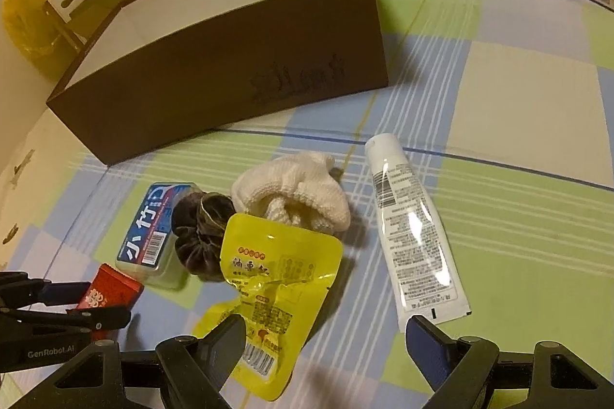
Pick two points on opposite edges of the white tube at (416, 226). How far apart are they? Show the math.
True size ≈ 4.1 cm
Endpoints: (380, 236), (440, 220)
Size in pixels = sqrt((440 - 380)^2 + (236 - 220)^2) = 62 px
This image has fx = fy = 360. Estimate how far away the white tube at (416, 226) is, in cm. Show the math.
Distance = focal length * true size / size in pixels = 360 * 4.1 / 62 = 23.8 cm
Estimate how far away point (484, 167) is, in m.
0.257
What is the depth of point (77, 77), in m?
0.323
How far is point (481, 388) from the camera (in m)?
0.070
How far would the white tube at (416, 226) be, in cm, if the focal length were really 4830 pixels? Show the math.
Distance = focal length * true size / size in pixels = 4830 * 4.1 / 62 = 319.4 cm
